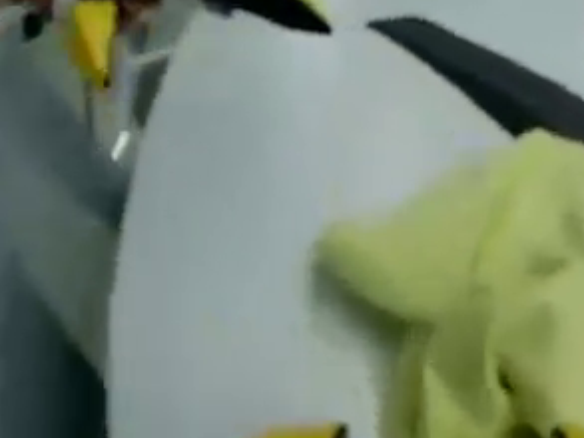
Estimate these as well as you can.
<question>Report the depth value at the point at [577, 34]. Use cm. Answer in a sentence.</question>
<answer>From where the picture was taken, the point at [577, 34] is about 52.0 cm away.</answer>
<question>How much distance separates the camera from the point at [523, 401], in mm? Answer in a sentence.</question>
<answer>The range from the camera to the point at [523, 401] is 123 mm.</answer>
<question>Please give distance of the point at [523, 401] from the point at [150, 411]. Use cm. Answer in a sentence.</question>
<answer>The point at [523, 401] and the point at [150, 411] are 16.4 cm apart.</answer>
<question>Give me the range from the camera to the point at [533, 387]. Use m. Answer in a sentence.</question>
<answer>In this image, the depth of the point at [533, 387] is roughly 0.121 m.</answer>
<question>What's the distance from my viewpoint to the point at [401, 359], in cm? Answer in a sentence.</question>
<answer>In camera coordinates, the point at [401, 359] has a depth of 17.8 cm.</answer>
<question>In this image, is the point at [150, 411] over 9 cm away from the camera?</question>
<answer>Yes</answer>
